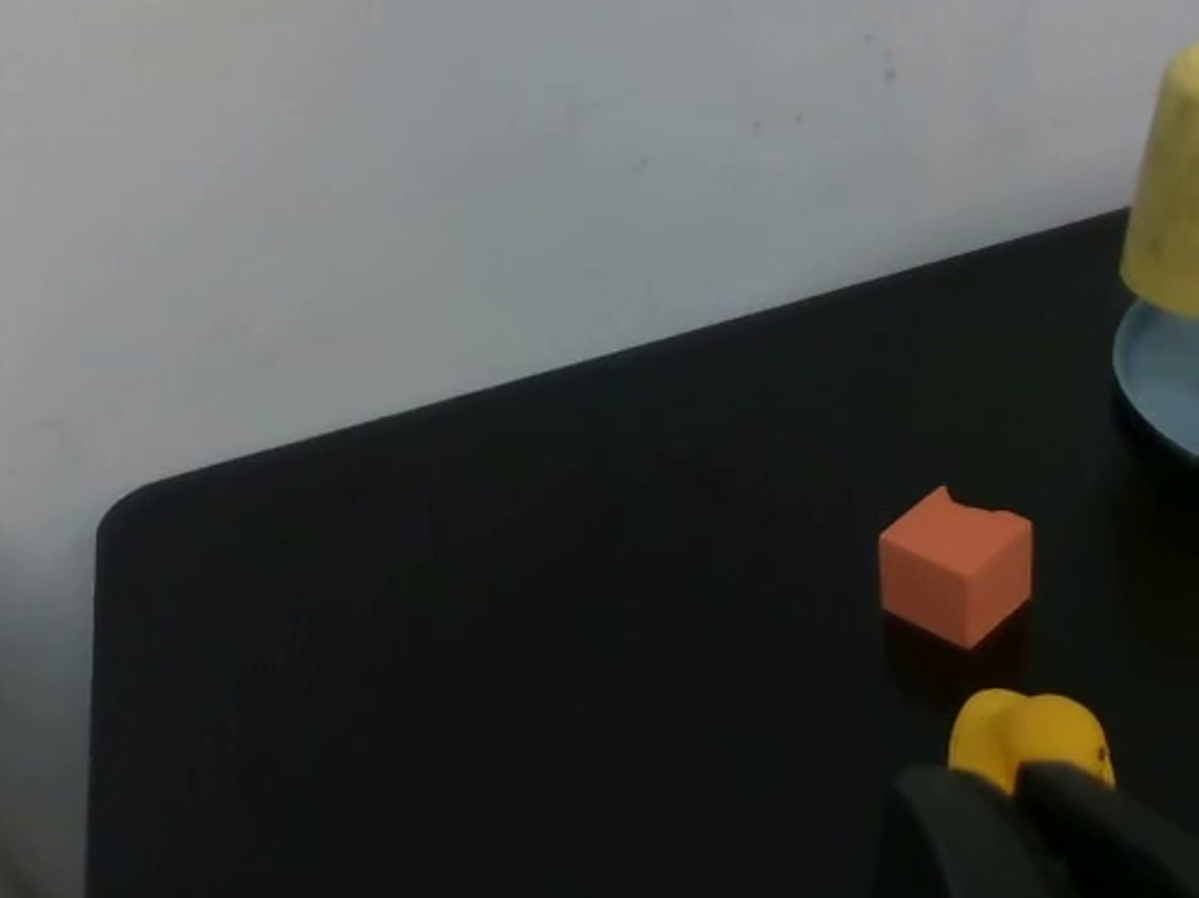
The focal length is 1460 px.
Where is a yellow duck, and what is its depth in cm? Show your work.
Location: (1029, 740)
Edge pixels: (949, 742), (1106, 742)
Apparent size = 1106 - 949 = 157 px
Real size ≈ 4.8 cm
Distance = focal length * real size / apparent size = 1460 * 4.8 / 157 = 44.6 cm
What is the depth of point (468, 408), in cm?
74.7
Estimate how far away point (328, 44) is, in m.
0.639
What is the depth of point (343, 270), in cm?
70.2
